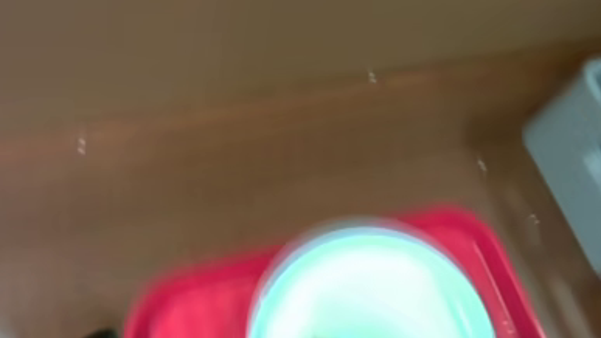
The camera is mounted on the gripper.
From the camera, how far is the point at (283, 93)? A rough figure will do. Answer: Close to 49 cm.
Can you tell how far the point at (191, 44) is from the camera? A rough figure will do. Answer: The point at (191, 44) sits about 41 cm away.
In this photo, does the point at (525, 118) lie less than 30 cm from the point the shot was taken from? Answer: no
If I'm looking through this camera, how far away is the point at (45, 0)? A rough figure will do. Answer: Roughly 34 cm.
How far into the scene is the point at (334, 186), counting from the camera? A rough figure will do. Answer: It's roughly 45 cm from the lens.
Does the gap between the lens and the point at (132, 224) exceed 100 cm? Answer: no
